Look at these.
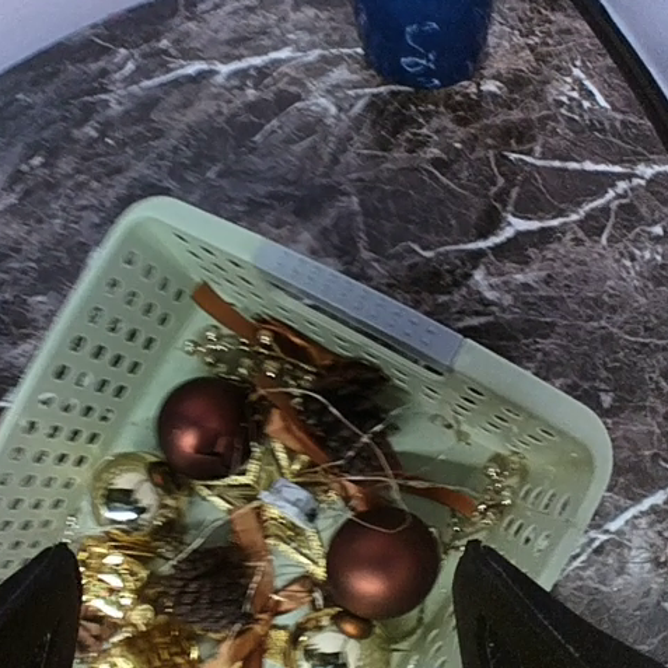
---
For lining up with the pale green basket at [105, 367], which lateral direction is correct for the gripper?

left

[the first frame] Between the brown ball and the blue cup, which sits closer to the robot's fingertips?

the brown ball

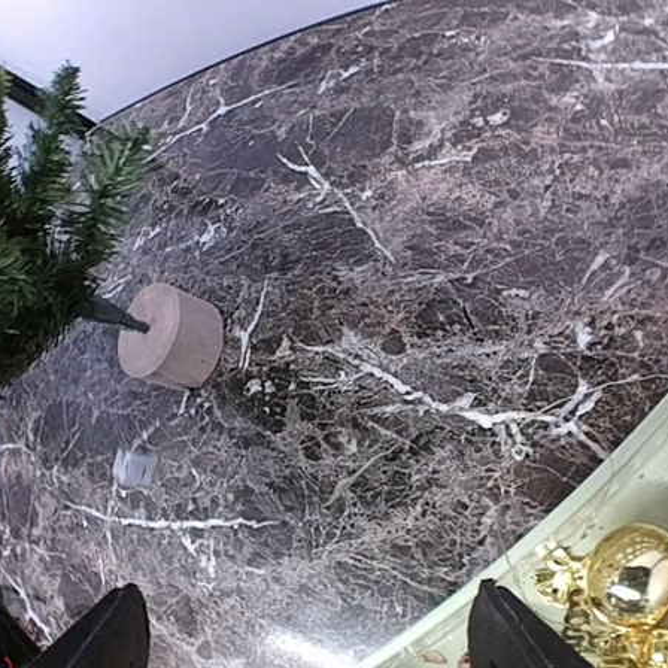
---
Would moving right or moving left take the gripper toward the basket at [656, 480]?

right

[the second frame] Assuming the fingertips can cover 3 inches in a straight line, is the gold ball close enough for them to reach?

nope

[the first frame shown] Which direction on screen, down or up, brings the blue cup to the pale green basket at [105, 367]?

down

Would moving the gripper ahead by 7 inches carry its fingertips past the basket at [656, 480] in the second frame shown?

yep

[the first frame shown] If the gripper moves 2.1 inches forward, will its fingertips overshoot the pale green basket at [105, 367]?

nope

